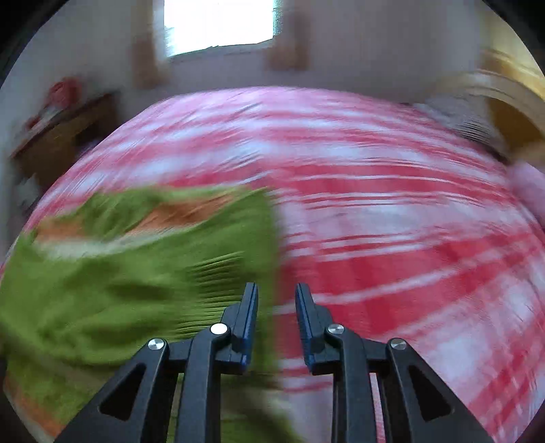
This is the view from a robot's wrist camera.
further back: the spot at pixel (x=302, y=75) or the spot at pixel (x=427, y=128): the spot at pixel (x=302, y=75)
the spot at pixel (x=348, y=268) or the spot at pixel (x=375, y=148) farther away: the spot at pixel (x=375, y=148)
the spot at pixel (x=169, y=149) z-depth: 34 cm
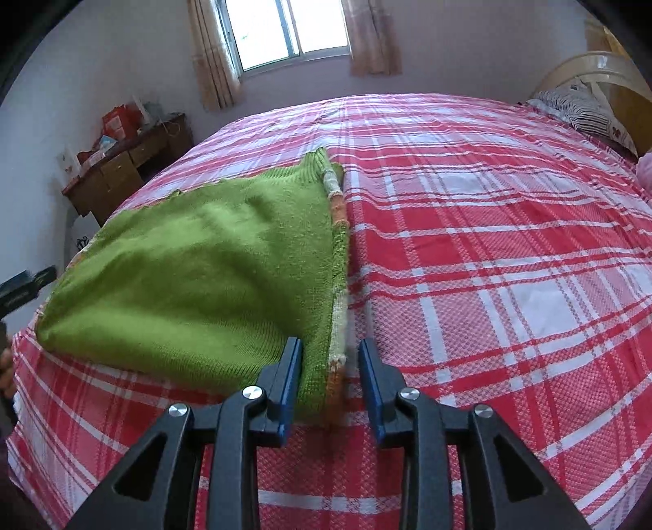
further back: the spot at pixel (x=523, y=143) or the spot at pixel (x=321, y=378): the spot at pixel (x=523, y=143)
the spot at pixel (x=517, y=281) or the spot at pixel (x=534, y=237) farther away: the spot at pixel (x=534, y=237)
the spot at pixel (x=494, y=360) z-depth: 10 cm
